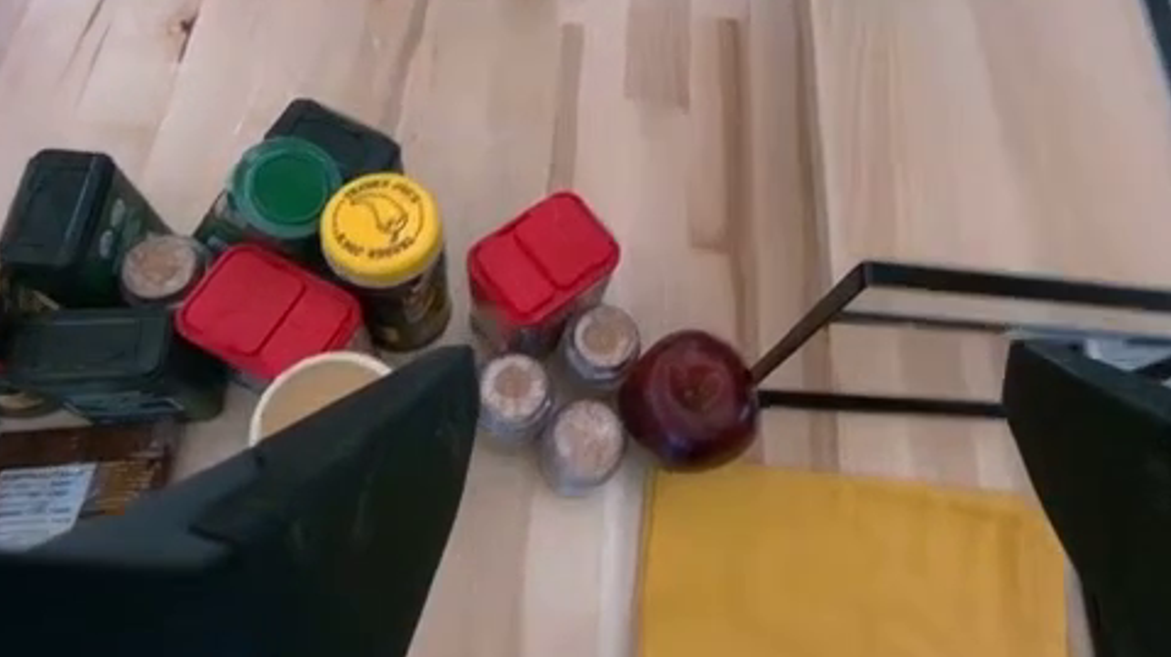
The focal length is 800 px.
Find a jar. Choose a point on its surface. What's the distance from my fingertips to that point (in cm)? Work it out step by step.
Where the fingertips would meet: at (746, 383), depth ≈ 10.9 cm
Jar: at (382, 235), depth ≈ 33.1 cm
Ahead = object depth − fingertip depth = 33.1 − 10.9 = 22.2 cm
Right of the fingertips ≈ -13.0 cm
Down from the fingertips ≈ -2.4 cm
Total distance = √(ahead² + right² + down²) = √(22.2² + (-13.0)² + (-2.4)²) = 25.8 cm
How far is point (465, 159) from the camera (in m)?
0.473
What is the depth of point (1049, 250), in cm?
35.7
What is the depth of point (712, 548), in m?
0.406
